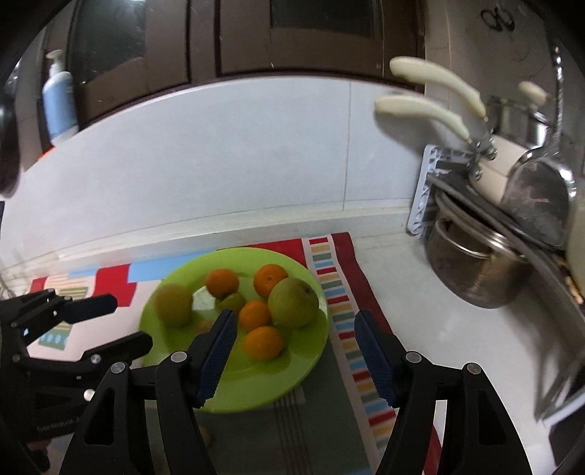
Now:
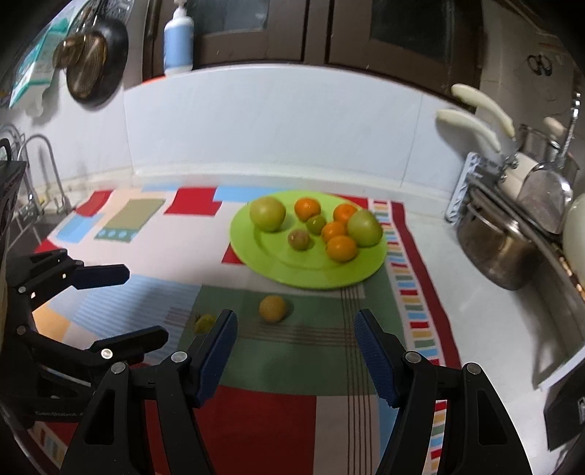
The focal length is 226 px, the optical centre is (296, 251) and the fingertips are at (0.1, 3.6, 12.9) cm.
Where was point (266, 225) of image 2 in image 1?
[172, 321]
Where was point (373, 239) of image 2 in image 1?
[307, 318]
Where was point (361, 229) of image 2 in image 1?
[286, 310]
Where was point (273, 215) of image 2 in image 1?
[176, 309]
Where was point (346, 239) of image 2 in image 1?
[267, 331]
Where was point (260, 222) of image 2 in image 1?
[165, 318]
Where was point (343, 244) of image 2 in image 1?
[265, 341]
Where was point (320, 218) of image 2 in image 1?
[237, 297]
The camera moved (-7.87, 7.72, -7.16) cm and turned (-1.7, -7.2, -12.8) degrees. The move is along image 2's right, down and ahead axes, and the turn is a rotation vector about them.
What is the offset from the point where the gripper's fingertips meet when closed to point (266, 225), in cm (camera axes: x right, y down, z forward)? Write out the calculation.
Same point in image 1: (172, 321)
Lens distortion: too large to triangulate
Depth ≈ 29.9 cm
Right of the camera = (x − centre x) × depth ÷ focal length = (266 − 296) × 29.9 ÷ 226 = -4.0 cm
Down from the camera = (y − centre y) × depth ÷ focal length = (225 − 251) × 29.9 ÷ 226 = -3.4 cm
Offset = (right, down, depth) − fingertips = (-4.0, -3.4, 29.9) − (0.1, 3.6, 12.9) = (-4.1, -7.0, 17.0) cm
If I closed now, would that point be between the fingertips? no
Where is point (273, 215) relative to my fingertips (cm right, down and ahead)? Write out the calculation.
Same point in image 1: (176, 309)
Lens distortion: too large to triangulate
Depth ≈ 29.5 cm
Right of the camera = (x − centre x) × depth ÷ focal length = (273 − 296) × 29.5 ÷ 226 = -3.0 cm
Down from the camera = (y − centre y) × depth ÷ focal length = (215 − 251) × 29.5 ÷ 226 = -4.7 cm
Offset = (right, down, depth) − fingertips = (-3.0, -4.7, 29.5) − (0.1, 3.6, 12.9) = (-3.1, -8.3, 16.6) cm
If I closed now, would that point be between the fingertips? no
